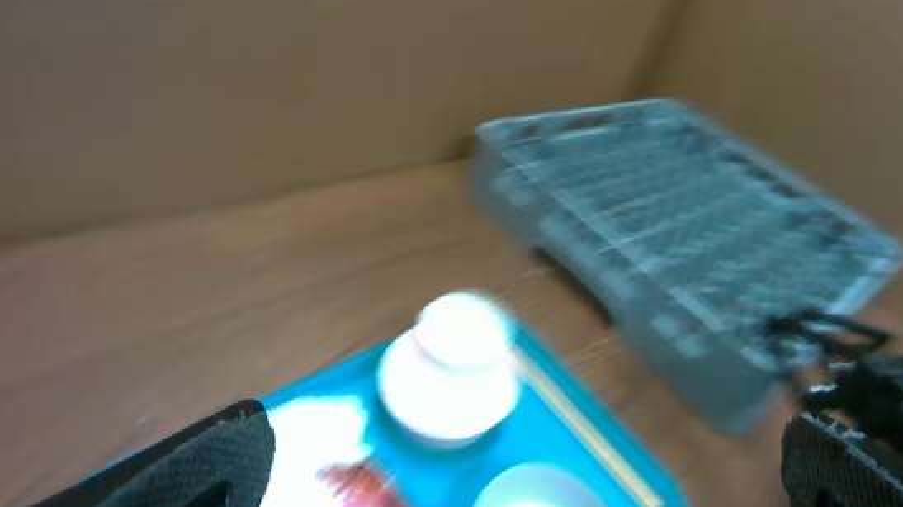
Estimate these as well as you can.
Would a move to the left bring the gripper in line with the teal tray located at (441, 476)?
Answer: yes
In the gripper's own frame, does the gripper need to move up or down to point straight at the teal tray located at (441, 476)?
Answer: down
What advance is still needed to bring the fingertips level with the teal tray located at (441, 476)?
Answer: 0.248 m
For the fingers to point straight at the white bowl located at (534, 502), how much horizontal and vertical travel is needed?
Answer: right 0.003 m; down 0.316 m
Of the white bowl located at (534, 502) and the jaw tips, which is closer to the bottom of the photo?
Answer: the white bowl located at (534, 502)
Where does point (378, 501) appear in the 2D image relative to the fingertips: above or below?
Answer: below
